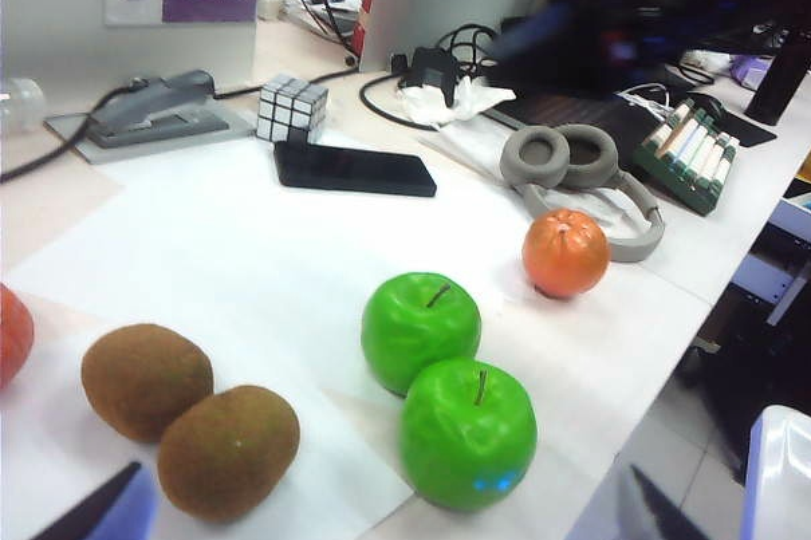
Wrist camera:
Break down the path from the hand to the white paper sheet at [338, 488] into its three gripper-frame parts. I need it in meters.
Left: 0.049 m, down: 0.212 m, forward: 0.162 m

